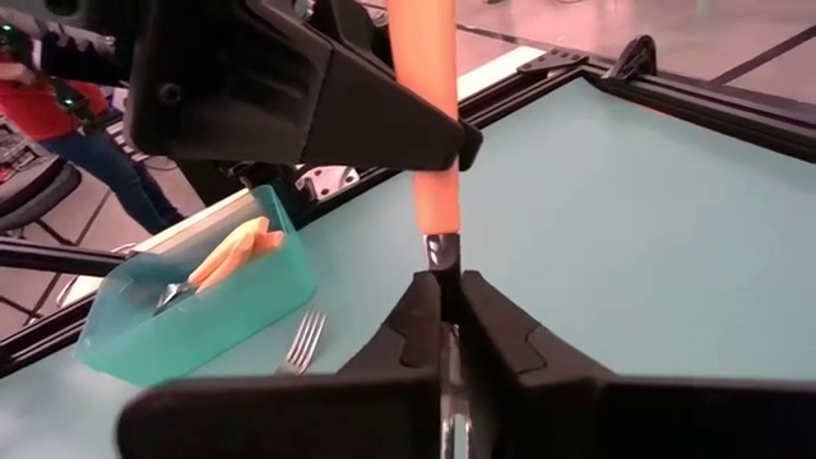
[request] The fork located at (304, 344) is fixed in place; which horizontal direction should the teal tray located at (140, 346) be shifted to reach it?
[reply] right
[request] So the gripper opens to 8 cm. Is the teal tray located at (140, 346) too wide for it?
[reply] Yes.
